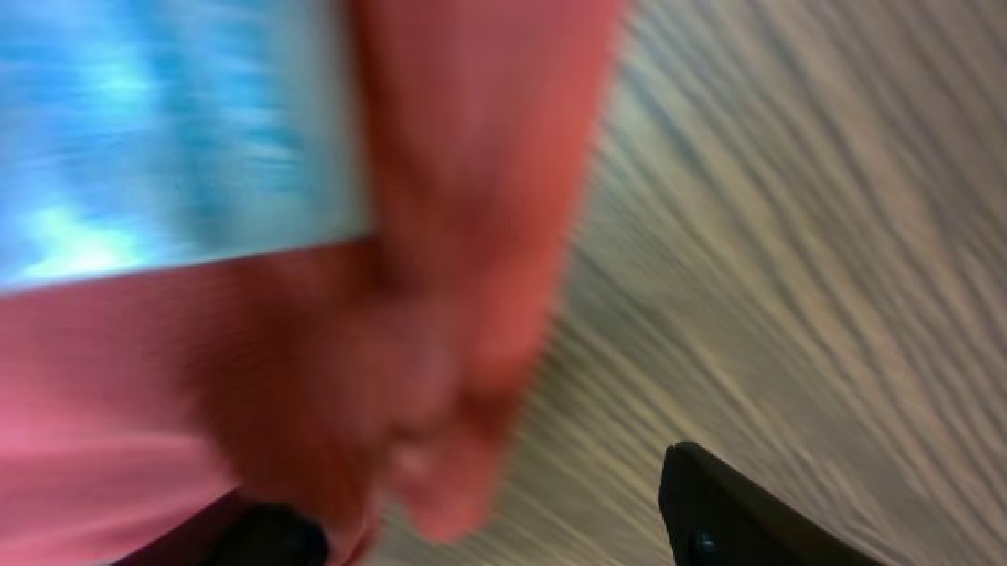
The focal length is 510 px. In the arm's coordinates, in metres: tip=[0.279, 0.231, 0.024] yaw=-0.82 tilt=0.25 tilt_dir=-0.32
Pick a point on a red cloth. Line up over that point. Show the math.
Red cloth: at (320, 368)
Where the gripper would land: (471, 386)
Offset right in the picture: about -0.034 m
Offset up in the picture: about 0.007 m
Picture right, in the arm's axes = (cos(yaw), sin(yaw)) = (cos(-0.82), sin(-0.82)) = (0.682, -0.731)
Picture up, in the arm's axes = (-sin(yaw), cos(yaw)) = (0.731, 0.682)
Move = offset right * picture right + offset up * picture up = -0.034 * (0.682, -0.731) + 0.007 * (0.731, 0.682) = (-0.018, 0.030) m
Goal = tip + move = (0.279, 0.231) + (-0.018, 0.030) = (0.261, 0.261) m
Length of the move = sqrt((-0.018)^2 + 0.030^2) = 0.035 m
Lined up before the move (within 0.02 m)? 0.035 >= 0.02, so no
